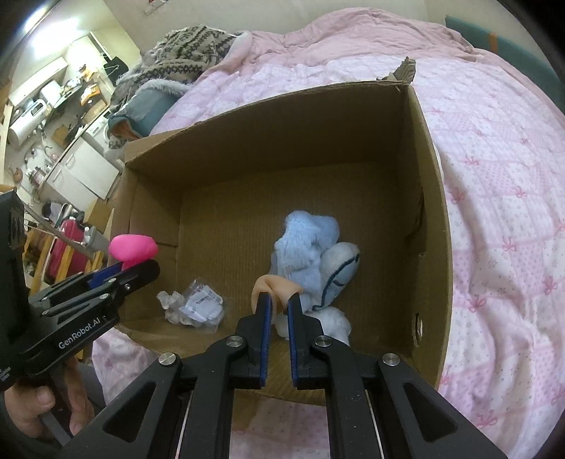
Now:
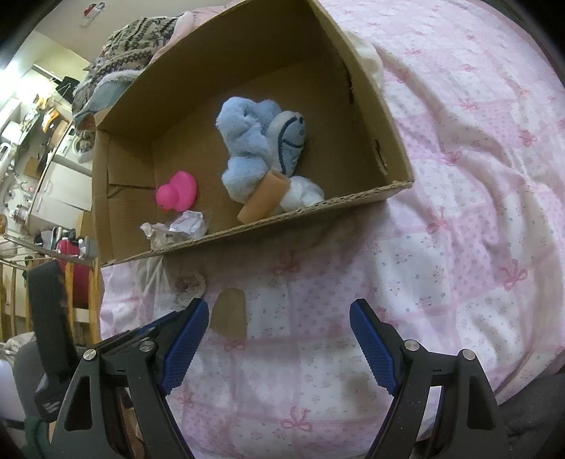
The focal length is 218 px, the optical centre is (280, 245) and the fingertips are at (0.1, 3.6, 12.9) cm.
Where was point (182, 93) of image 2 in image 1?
[232, 159]
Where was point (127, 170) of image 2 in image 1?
[151, 221]
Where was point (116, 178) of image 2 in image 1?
[138, 229]
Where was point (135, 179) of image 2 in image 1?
[158, 233]
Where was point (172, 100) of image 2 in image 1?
[219, 163]
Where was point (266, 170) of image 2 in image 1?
[308, 304]
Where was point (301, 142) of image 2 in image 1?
[348, 280]
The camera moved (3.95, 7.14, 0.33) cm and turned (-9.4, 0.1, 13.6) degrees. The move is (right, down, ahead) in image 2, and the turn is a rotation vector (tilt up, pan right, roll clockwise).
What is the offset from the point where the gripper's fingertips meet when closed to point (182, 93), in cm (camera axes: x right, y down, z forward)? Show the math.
In image 1: (232, 159)
Lens distortion: too large to triangulate
Depth by eye ≈ 18.8 cm
Right of the camera ≈ -11.5 cm
Down from the camera ≈ -17.6 cm
From the fingertips = (right, down, depth) - fingertips = (-11.5, -17.6, 18.8) - (0.1, 3.6, 12.9) = (-11.6, -21.2, 5.9) cm
Between the fingers? no
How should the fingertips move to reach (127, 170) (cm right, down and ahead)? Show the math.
In image 1: (151, 221)
Lens distortion: too large to triangulate
Depth by eye ≈ 22.7 cm
Right of the camera ≈ -20.6 cm
Down from the camera ≈ -10.1 cm
From the fingertips = (right, down, depth) - fingertips = (-20.6, -10.1, 22.7) - (0.1, 3.6, 12.9) = (-20.7, -13.7, 9.8) cm
Between the fingers? no
